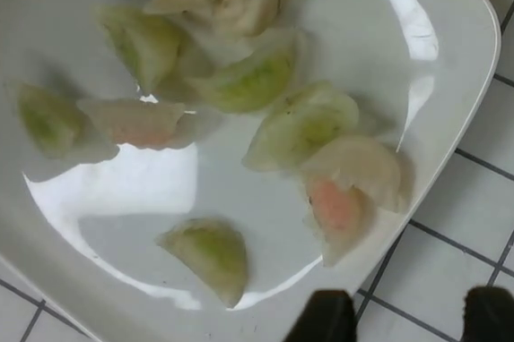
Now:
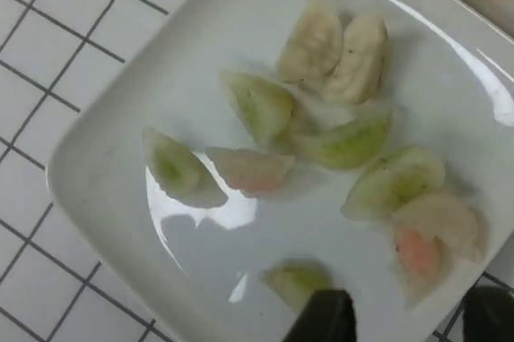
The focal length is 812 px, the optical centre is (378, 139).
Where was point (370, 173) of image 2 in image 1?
[273, 118]
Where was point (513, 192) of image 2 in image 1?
[437, 128]
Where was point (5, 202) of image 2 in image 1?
out of view
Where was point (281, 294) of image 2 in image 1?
[183, 260]
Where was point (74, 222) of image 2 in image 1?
out of view
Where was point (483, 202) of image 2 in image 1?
[406, 140]
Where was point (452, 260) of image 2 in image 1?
[374, 212]
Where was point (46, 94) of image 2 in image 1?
out of view
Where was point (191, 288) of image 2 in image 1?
[82, 260]
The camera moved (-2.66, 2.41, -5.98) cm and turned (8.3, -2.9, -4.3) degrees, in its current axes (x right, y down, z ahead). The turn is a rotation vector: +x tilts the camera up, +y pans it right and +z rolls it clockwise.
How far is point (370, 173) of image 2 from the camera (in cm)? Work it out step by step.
Match in image 1: (273, 118)
Lens distortion: small
Without the rotation = (273, 118) rotated by (-8.3, 2.9, 4.3) degrees = (312, 229)
Disparity in x = 312 - 370 = -58 px
Pixels from centre = 312 - 378 = -66 px
Depth = (focal length × move right - pixels from centre × move ahead) / disparity = (812 × (-2.66) - (-66) × (-5.98)) / (-58) = (-2159.92 - 394.68) / (-58) = -2554.6 / (-58) = 44.0 cm
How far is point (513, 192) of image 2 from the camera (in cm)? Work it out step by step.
Match in image 1: (437, 128)
Lens distortion: small
Without the rotation = (437, 128) rotated by (-8.3, 2.9, 4.3) degrees = (475, 253)
Disparity in y = 253 - 192 = 61 px
Pixels from centre = 253 - 139 = 114 px
Depth = (focal length × move down - pixels from centre × move ahead) / disparity = (812 × 2.41 - 114 × (-5.98)) / 61 = (1956.92 - (-681.72)) / 61 = 2638.64 / 61 = 43.3 cm
